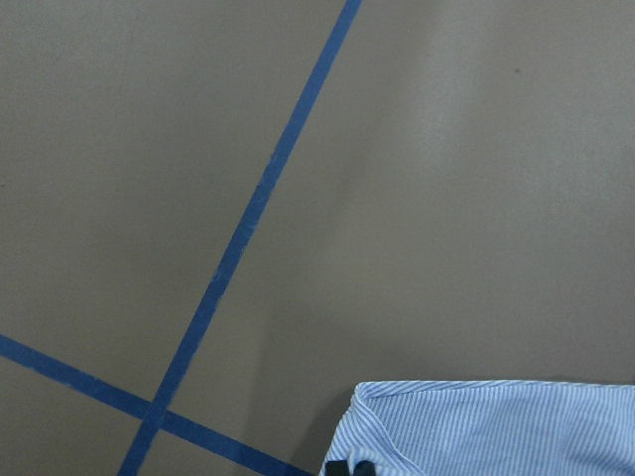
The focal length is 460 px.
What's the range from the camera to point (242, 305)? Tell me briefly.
Depth: 26.1 centimetres.

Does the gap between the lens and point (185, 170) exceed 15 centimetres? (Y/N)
Y

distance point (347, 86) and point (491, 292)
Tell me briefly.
Approximately 15.6 centimetres.

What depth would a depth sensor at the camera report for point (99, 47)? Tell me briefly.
About 29.7 centimetres from the camera.

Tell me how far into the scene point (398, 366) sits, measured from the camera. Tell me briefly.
25.7 centimetres, roughly.

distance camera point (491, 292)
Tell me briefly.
About 26.9 centimetres from the camera.

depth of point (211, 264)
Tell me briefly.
Around 26.6 centimetres.

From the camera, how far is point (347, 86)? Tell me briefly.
Roughly 29.8 centimetres from the viewpoint.

